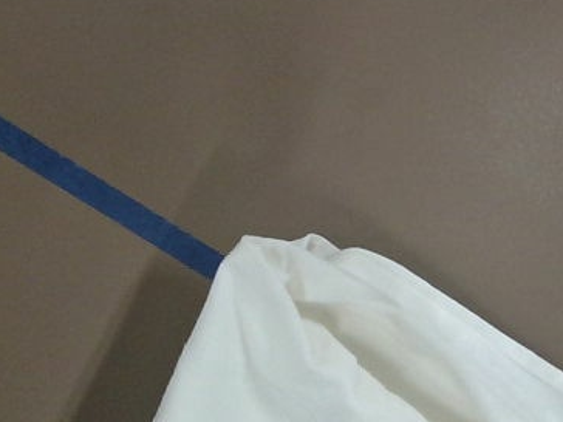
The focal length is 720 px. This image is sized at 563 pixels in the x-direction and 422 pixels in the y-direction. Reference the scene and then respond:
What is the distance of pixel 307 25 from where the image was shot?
270 millimetres

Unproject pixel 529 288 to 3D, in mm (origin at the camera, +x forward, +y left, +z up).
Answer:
(282, -99, -31)

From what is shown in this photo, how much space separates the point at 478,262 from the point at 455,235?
0.01 metres

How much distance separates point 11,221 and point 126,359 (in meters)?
0.06

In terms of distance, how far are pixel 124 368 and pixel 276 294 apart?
0.06m

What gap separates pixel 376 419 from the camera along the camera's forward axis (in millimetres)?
256

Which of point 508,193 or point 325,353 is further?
point 508,193

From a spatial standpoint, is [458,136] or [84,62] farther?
[458,136]

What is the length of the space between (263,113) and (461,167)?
0.08 metres

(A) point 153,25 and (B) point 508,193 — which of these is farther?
(B) point 508,193

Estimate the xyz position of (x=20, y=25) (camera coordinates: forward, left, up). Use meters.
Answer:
(0.252, 0.090, 0.064)

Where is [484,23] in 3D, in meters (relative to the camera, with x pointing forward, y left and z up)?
(0.284, -0.082, 0.075)

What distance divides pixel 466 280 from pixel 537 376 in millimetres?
47

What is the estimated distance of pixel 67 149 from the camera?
0.25 m

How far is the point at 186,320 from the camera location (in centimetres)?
25.7

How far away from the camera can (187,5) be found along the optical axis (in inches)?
10.33

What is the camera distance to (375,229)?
10.69 inches

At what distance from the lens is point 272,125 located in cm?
26.6

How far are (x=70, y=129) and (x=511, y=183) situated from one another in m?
0.17

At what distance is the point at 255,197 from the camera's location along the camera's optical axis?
0.866 feet

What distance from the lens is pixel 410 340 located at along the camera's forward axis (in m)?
0.27
